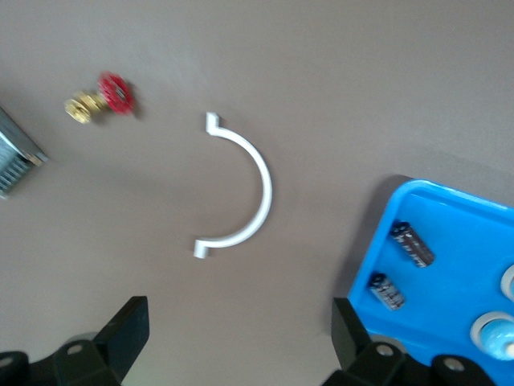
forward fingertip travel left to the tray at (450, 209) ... 26.8 cm.
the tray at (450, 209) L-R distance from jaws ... Right by 27.5 cm.
